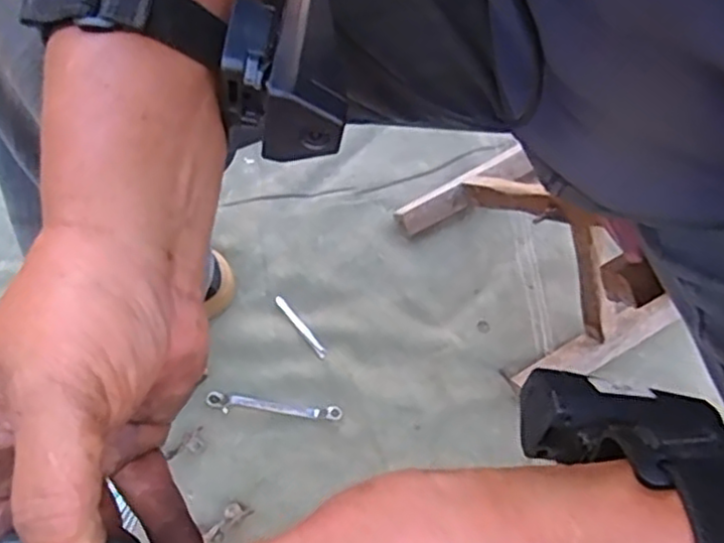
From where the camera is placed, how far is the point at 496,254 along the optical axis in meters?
0.817

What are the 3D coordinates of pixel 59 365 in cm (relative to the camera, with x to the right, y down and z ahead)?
(-8.6, 2.7, 18.8)

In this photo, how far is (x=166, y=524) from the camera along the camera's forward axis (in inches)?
9.21

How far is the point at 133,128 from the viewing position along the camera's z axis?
0.236 meters

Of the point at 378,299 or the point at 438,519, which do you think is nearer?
the point at 438,519

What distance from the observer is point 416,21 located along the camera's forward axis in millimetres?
386

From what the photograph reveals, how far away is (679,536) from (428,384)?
0.547m

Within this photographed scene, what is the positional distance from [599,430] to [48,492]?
19.4 centimetres

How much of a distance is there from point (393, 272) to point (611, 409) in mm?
526

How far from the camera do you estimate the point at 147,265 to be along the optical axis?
0.222 m

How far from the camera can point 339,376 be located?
2.446 ft

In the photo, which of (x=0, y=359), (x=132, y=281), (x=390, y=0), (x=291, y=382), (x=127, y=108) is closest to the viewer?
(x=0, y=359)

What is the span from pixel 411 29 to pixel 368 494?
26.7 cm

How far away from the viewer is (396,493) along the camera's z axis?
0.689 ft

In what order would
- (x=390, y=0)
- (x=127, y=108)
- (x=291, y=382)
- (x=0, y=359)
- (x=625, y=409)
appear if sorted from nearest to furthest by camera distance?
(x=0, y=359) → (x=127, y=108) → (x=625, y=409) → (x=390, y=0) → (x=291, y=382)

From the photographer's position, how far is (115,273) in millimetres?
212

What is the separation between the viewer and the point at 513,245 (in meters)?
0.821

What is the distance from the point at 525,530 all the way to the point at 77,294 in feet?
0.499

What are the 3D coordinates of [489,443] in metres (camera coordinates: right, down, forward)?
(0.133, 0.182, 0.732)

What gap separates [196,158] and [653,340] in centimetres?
65.6

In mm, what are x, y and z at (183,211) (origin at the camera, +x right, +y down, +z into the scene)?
(-64, -21, 246)

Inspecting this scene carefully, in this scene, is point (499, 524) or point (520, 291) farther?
point (520, 291)
